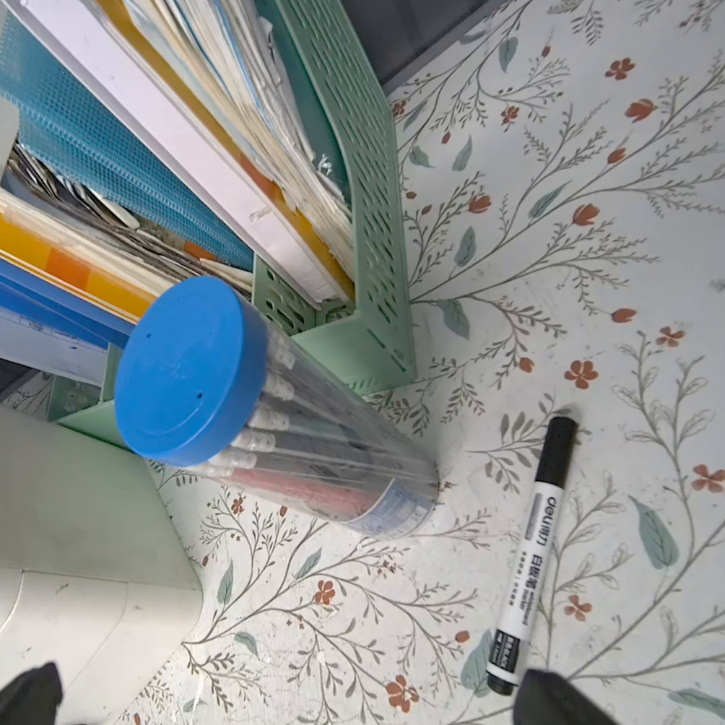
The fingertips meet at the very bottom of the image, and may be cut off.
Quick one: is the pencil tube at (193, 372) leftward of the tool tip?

yes

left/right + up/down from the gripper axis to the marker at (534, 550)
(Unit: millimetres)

The gripper should go 128mm right and 88mm down.

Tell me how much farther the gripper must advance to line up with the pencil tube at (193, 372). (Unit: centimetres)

Something like 9.7cm.

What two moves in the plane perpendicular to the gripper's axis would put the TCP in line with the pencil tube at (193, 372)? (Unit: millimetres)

Move the gripper 37mm left and 26mm up.

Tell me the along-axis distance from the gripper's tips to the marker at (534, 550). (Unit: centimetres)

The marker at (534, 550): 14.4cm.

